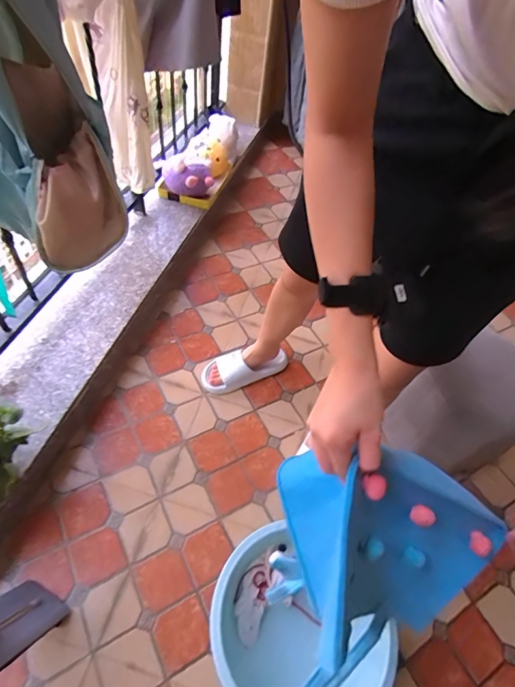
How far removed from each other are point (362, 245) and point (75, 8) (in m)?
0.95

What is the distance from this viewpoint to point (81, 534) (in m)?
0.85

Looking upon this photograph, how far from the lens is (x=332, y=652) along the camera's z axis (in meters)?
0.34

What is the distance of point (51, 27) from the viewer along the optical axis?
73.2 centimetres

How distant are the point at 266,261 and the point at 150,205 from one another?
47.1 centimetres

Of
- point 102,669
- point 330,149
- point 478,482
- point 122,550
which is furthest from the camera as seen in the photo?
point 478,482

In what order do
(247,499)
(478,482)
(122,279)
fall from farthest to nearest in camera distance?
1. (122,279)
2. (478,482)
3. (247,499)

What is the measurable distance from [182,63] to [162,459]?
106.9cm

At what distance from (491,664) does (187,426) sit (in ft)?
2.66

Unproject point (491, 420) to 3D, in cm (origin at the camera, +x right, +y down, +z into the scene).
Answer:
(48.7, 16.1, 82.4)

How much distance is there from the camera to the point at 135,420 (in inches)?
40.76

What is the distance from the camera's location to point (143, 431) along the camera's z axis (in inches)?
40.15

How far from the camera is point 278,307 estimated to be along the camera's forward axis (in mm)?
900

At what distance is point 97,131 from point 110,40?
1.293ft

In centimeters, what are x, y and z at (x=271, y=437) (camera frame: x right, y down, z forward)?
(3.7, 24.4, 103.2)

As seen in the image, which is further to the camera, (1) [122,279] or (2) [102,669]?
(1) [122,279]

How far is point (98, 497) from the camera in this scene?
0.91m

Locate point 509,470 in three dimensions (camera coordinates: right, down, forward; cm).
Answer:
(67.4, 34.1, 105.6)

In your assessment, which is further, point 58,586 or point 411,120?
point 58,586

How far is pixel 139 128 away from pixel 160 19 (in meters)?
0.28

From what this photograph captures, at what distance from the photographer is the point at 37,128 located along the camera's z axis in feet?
2.43

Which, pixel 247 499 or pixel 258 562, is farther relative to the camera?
pixel 247 499

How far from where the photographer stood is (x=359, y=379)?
1.203 feet
